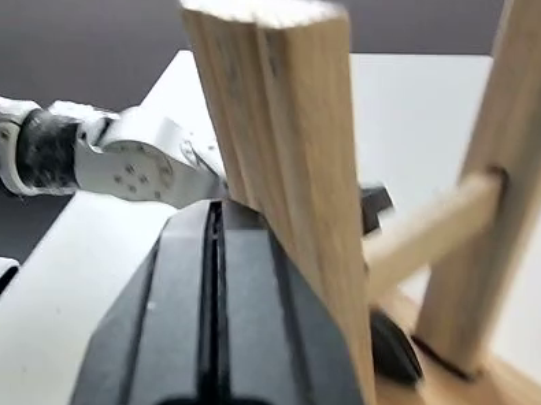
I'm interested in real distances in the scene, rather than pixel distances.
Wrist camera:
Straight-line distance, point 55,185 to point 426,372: 276 millimetres.
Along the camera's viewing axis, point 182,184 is 273 millimetres out.
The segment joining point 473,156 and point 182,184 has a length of 168 millimetres.
